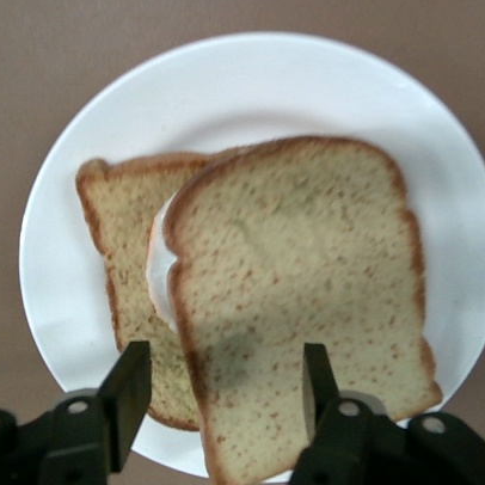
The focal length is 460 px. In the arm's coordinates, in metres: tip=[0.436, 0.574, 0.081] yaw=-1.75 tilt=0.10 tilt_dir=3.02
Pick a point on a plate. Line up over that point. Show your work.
Plate: at (233, 91)
Where the gripper would land: (232, 326)
Gap right in the image ≈ 0.001 m
Gap up in the image ≈ 0.097 m
Image right, in the arm's axes = (cos(yaw), sin(yaw)) = (cos(-1.75), sin(-1.75)) = (-0.178, -0.984)
Image up, in the arm's axes = (-sin(yaw), cos(yaw)) = (0.984, -0.178)
Move = gap right · image right + gap up · image up = 0.001 · (-0.178, -0.984) + 0.097 · (0.984, -0.178) = (0.095, -0.018) m
New position = tip + move = (0.436, 0.574) + (0.095, -0.018) = (0.531, 0.556) m
Distance to move = √(0.095² + (-0.018)²) = 0.097 m
Lined up before moving (within 0.02 m)? 0.097 ≥ 0.02, so no
